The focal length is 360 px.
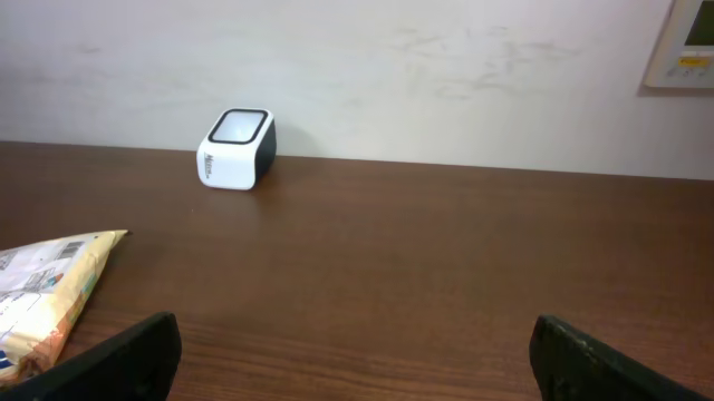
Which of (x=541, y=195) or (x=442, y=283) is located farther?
(x=541, y=195)

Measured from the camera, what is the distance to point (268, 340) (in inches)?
11.84

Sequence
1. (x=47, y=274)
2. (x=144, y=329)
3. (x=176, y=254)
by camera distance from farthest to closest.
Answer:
1. (x=176, y=254)
2. (x=47, y=274)
3. (x=144, y=329)

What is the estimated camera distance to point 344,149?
634 mm

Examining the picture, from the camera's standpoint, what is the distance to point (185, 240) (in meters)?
0.426

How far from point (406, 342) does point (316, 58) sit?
445 mm

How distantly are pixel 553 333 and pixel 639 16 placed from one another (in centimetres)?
59.2

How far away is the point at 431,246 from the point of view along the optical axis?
417mm

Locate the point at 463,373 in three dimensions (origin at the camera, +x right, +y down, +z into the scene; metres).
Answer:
(0.084, 0.134, 0.275)

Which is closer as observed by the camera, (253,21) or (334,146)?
(253,21)

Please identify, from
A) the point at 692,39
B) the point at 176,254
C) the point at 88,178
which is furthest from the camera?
the point at 88,178

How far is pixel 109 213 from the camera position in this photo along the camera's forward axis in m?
0.476

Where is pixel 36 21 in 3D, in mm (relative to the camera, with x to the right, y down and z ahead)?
(-531, -297, 601)

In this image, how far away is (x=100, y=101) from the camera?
65.6 centimetres

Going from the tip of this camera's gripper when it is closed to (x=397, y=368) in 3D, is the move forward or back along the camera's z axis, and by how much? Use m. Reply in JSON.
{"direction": "forward", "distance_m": 0.183}

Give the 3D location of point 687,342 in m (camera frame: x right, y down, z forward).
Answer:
(0.281, 0.121, 0.302)

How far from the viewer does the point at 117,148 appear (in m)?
0.683

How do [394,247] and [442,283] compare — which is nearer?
[442,283]

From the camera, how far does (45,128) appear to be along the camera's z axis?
69.8 centimetres

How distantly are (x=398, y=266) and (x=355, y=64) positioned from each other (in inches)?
13.28

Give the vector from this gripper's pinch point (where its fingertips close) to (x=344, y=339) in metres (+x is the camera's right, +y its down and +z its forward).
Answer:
(-0.008, 0.082, 0.207)

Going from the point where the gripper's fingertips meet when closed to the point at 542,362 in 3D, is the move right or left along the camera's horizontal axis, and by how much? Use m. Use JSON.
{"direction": "right", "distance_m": 0.047}

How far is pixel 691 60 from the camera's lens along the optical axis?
0.491m

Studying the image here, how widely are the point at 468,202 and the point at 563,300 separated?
19.3 centimetres

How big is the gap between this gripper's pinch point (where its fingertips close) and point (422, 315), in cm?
24.8

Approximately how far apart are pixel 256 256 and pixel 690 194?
2.057 ft

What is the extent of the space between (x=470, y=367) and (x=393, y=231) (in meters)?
0.193
